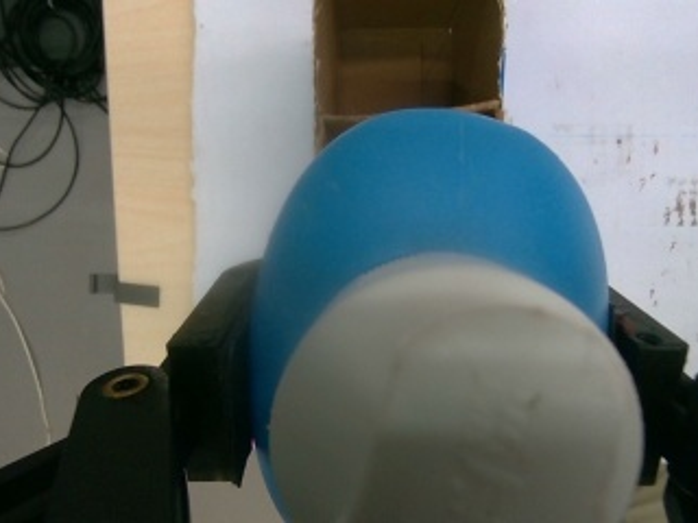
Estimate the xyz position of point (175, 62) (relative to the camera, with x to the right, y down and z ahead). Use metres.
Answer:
(-0.157, -0.180, 0.429)

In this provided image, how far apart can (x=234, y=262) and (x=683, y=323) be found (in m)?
0.42

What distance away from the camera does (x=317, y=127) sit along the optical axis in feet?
0.83

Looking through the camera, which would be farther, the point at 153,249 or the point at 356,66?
the point at 153,249

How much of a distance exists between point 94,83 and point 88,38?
9.9 cm

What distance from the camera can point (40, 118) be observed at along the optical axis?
1121 millimetres

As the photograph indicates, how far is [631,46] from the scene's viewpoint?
400 millimetres

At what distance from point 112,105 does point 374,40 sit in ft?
0.82

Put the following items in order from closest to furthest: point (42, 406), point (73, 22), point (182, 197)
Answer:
point (182, 197) → point (73, 22) → point (42, 406)

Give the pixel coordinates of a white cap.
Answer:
(454, 397)

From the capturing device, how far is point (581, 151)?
0.41 m

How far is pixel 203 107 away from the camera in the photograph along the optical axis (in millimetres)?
430

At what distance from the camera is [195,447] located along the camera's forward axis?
76 millimetres

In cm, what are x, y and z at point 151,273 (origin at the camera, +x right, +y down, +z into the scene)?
(-19.3, 1.2, 46.5)

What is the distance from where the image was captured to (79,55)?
3.549 ft

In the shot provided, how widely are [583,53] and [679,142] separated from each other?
0.378 feet

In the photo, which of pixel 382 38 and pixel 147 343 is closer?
pixel 382 38

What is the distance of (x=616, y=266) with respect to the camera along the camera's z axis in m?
0.43
